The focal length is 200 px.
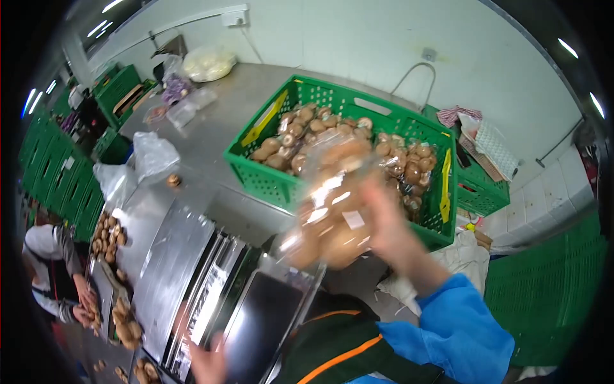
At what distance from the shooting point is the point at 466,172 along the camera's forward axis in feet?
2.365

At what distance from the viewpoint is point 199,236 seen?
0.417 m

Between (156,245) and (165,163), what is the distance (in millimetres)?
464

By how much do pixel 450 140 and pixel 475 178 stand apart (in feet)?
1.270

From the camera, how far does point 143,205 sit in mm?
643

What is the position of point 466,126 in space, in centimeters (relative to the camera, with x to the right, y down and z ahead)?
(75.2, -31.3, 72.0)

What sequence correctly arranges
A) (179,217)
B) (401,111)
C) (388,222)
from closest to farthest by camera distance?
1. (388,222)
2. (179,217)
3. (401,111)

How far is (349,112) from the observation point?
681 millimetres

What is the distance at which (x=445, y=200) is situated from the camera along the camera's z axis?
0.468 m

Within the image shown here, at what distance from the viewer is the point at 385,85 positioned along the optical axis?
0.934m

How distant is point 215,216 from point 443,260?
146.6cm

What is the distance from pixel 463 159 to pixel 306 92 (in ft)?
2.565

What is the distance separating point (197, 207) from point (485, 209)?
1.463 metres

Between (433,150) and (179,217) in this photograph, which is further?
(433,150)

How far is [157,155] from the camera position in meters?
0.660

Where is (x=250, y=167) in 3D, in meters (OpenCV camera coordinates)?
(-0.160, -0.055, 0.467)

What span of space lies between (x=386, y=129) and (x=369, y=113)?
0.089 metres

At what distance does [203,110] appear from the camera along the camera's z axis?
82.3 centimetres

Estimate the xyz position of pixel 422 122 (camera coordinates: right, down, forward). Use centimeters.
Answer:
(36.8, -22.9, 56.6)

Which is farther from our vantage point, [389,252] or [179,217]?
[179,217]

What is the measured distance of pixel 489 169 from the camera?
27.62 inches

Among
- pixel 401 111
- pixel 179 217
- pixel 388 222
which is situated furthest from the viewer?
pixel 401 111

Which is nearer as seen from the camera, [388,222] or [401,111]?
[388,222]
